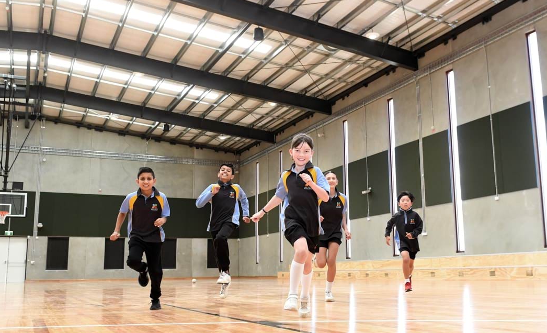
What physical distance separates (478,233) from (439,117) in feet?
15.7

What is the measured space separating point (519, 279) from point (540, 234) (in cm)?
151

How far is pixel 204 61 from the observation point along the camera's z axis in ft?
77.6

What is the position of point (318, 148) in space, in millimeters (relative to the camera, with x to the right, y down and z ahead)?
(2467, -958, 28327)

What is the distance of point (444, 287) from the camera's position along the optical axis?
1298cm

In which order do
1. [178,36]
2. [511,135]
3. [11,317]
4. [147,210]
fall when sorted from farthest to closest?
[178,36] > [511,135] > [147,210] > [11,317]

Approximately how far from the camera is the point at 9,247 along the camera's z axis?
3138 cm

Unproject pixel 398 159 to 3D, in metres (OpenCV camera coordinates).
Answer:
(5.31, -0.30, 22.09)

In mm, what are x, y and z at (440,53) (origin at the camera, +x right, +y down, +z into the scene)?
(6546, -4440, 20410)

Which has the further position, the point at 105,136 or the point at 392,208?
the point at 105,136

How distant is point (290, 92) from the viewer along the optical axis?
26.3 meters

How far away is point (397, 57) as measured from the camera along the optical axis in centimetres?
2101

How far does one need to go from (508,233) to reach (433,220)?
338cm

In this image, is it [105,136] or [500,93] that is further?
[105,136]

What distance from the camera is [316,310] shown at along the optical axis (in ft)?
21.0

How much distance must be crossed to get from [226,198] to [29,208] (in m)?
26.7

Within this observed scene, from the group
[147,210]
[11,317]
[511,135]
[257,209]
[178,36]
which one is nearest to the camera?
[11,317]

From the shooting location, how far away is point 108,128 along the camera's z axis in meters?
35.1

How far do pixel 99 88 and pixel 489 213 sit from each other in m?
20.8

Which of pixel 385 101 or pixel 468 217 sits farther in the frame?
pixel 385 101

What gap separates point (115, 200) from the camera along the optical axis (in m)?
34.6

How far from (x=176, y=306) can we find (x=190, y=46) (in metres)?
16.3

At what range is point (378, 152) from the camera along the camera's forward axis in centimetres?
2335
